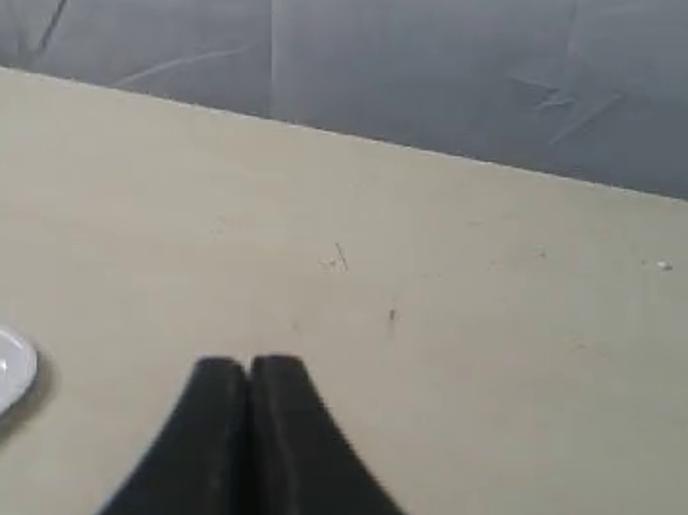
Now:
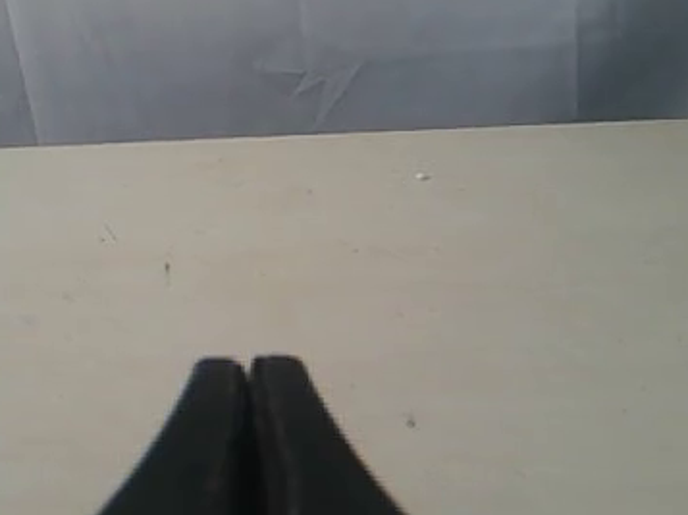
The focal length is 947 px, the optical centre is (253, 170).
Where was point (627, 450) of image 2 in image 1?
out of view
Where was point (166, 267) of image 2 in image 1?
[391, 316]
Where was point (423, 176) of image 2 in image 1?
[662, 265]
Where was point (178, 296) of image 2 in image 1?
[399, 356]
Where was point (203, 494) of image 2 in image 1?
on the gripper
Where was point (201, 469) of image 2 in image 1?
on the gripper
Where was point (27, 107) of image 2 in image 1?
[270, 56]
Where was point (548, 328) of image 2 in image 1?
out of view
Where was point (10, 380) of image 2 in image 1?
hidden
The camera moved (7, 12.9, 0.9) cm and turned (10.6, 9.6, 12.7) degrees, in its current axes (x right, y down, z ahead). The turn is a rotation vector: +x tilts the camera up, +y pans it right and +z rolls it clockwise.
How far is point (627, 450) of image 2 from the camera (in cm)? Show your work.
In image 1: out of view, so can't triangulate
Depth by eye: about 40.1 cm
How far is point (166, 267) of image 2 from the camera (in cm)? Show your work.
In image 1: (391, 316)
Lens distortion: small
Without the rotation = (391, 316) rotated by (-10.6, -9.6, -12.7) degrees = (284, 480)
Shift in y = 480 - 267 = 213 px
Pixels from centre = 480 - 170 = 310 px
Depth = (focal length * move down - pixels from centre * move ahead) / shift = (947 * 12.9 - 310 * 0.9) / 213 = (12216.3 - 279) / 213 = 11937.3 / 213 = 56.0 cm
